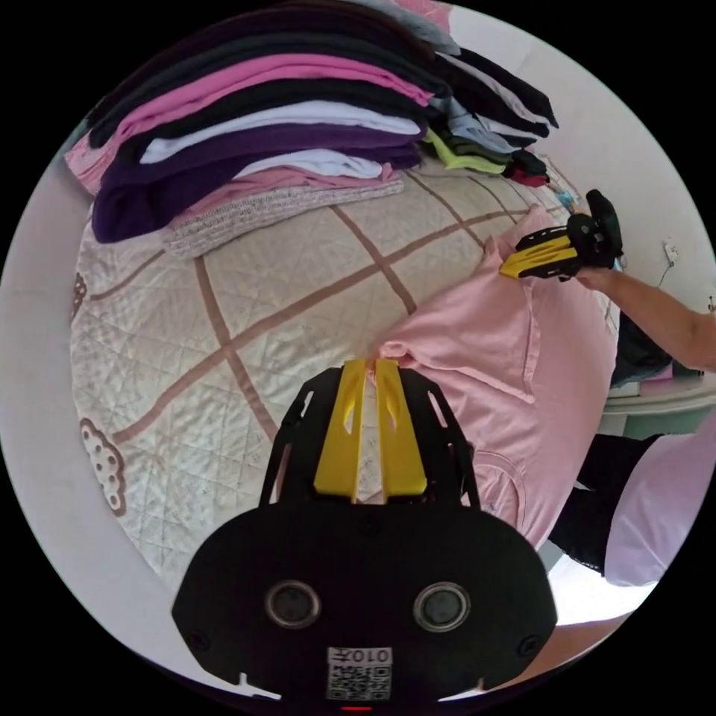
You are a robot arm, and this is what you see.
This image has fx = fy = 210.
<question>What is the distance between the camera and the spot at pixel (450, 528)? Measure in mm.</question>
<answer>44 millimetres</answer>
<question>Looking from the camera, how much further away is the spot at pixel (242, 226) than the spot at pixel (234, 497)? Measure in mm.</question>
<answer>25 millimetres</answer>
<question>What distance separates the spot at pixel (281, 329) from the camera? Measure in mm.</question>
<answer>203 millimetres</answer>
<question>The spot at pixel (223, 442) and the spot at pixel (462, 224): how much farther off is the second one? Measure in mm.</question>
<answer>111 millimetres</answer>
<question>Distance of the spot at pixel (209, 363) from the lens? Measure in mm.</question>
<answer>182 millimetres</answer>
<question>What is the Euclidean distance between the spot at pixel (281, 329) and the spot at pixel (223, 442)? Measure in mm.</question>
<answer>131 millimetres</answer>
